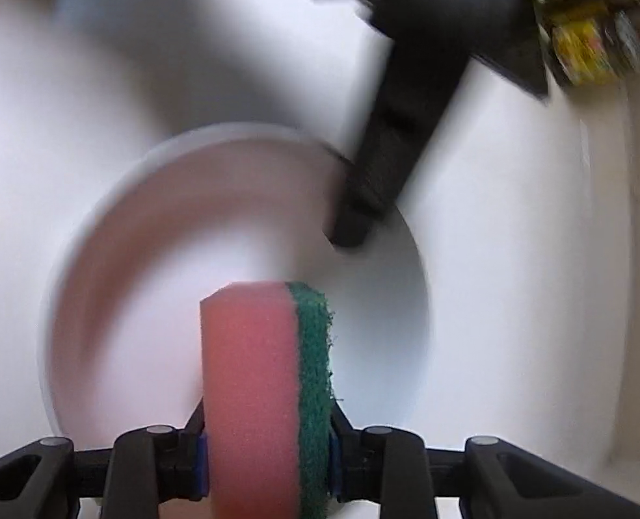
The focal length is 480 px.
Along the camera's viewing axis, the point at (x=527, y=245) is 0.396 m out.
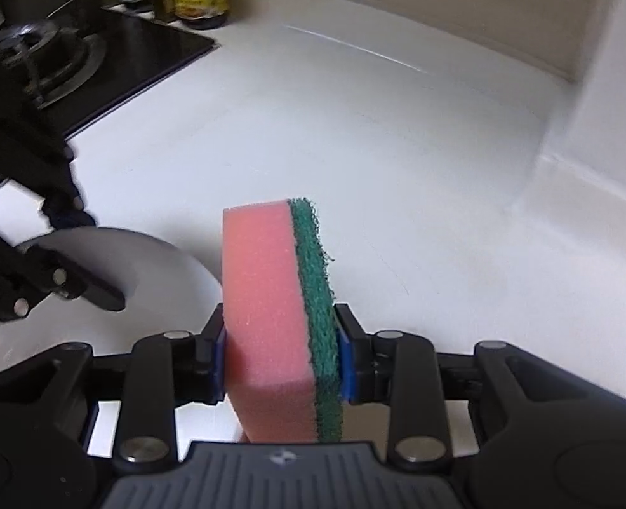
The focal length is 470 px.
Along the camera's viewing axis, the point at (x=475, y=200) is 0.359 m out.
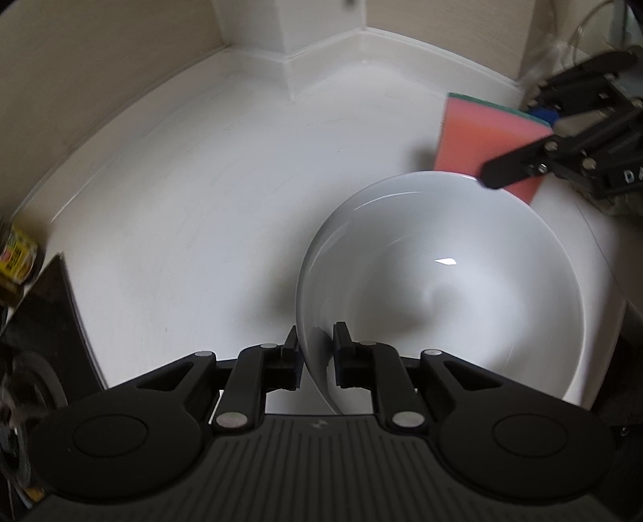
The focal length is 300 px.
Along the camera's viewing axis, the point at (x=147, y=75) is 0.337 m out.
